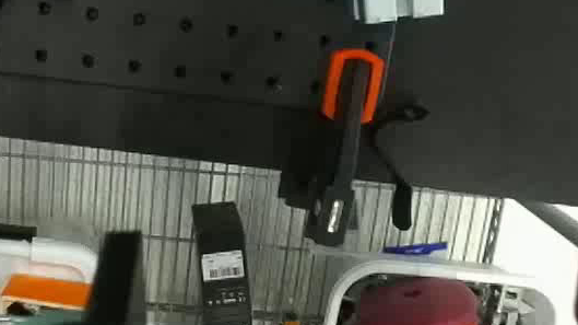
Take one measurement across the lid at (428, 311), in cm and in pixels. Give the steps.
Real size ~ 15.1 cm
Opposite edges: (356, 311), (476, 311)
Size in the image = 476 - 356 = 120 px
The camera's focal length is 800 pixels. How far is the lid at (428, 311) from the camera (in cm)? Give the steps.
Distance = focal length * real size / size in the image = 800 * 15.1 / 120 = 100.7 cm
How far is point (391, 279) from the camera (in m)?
1.039
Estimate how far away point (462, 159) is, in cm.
46.9
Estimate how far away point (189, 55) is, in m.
0.446
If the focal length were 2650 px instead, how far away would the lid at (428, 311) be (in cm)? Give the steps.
Distance = focal length * real size / size in the image = 2650 * 15.1 / 120 = 333.5 cm
